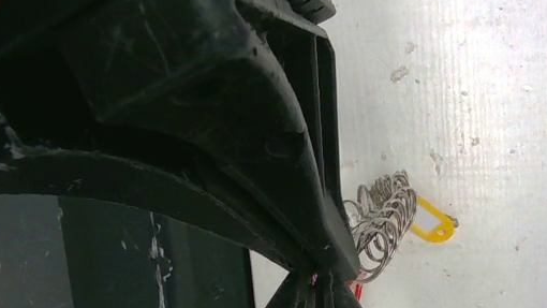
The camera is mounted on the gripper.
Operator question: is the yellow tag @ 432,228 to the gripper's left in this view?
no
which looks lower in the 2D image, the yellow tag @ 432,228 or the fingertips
In the 2D image, the fingertips appear lower than the yellow tag @ 432,228.
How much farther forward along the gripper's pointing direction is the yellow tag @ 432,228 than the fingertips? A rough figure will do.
That'd be 0.11 m.
